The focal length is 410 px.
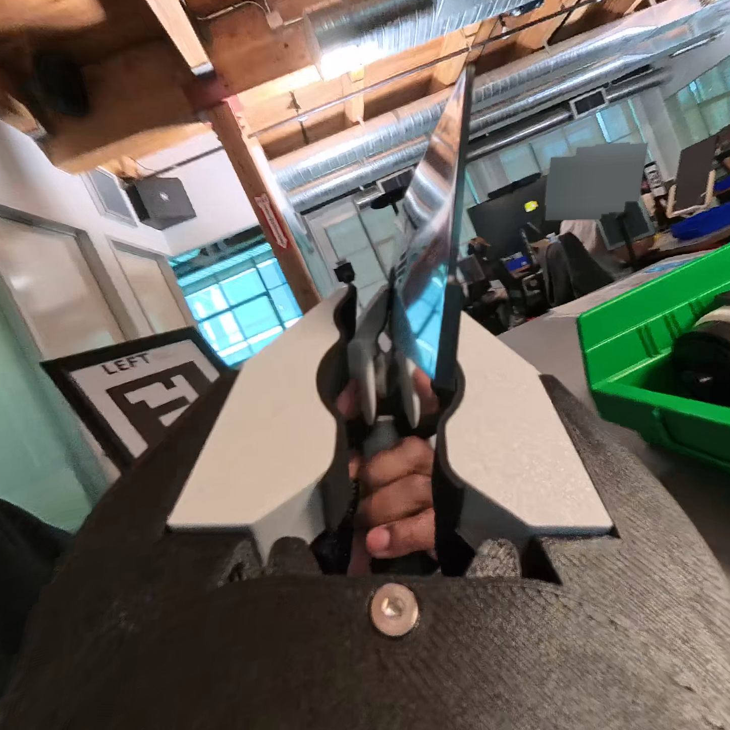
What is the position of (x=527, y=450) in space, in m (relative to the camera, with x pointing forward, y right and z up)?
(0.077, 0.032, -0.016)

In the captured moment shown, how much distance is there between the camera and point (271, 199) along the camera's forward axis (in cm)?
309.0

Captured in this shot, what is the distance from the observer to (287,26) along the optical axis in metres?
2.875

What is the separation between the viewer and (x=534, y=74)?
4.448 meters

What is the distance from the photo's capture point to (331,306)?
0.120 m

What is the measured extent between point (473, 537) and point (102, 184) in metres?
4.458

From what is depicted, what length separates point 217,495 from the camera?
0.072 m

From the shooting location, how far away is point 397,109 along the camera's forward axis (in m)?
4.509

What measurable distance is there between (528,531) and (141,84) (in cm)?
389.1

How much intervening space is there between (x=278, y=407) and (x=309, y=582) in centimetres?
3.9

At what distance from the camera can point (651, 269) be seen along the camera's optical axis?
81.2 cm

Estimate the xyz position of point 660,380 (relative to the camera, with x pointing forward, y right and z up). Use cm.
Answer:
(27.9, 21.7, -1.0)

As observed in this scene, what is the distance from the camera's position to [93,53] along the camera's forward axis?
279.8cm

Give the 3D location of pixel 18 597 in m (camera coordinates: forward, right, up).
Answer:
(0.337, -0.251, -0.168)

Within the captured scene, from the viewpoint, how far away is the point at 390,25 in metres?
2.361

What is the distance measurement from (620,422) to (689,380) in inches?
1.96

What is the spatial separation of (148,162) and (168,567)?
5041mm
